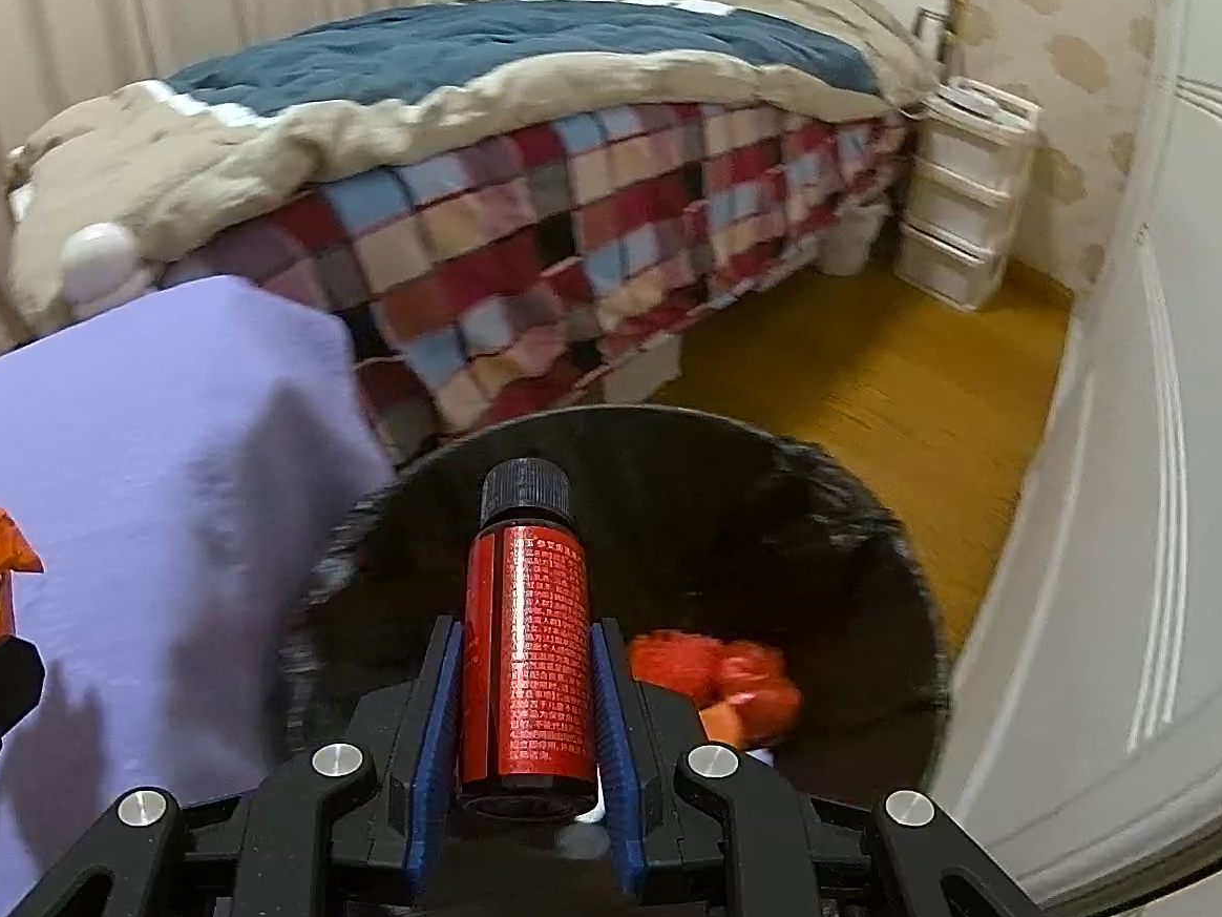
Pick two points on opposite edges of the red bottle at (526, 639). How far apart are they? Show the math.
Real size ~ 2.2 cm
Endpoints: (464, 639), (589, 639)
Apparent size = 589 - 464 = 125 px
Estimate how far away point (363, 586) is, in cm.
28.1
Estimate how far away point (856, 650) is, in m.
0.267
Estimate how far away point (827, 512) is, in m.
0.284
